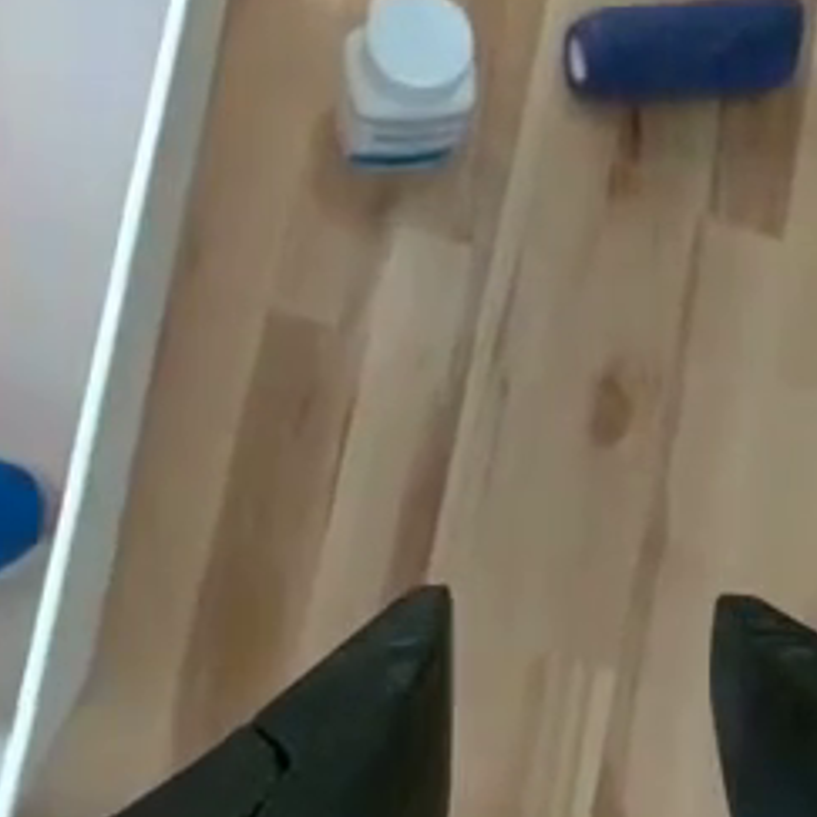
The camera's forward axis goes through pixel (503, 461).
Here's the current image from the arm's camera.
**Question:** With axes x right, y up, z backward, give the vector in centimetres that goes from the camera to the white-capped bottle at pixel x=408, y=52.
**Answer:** (-3.4, 14.7, -39.2)

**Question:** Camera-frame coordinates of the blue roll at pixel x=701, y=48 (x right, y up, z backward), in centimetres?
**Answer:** (8.7, 17.9, -47.3)

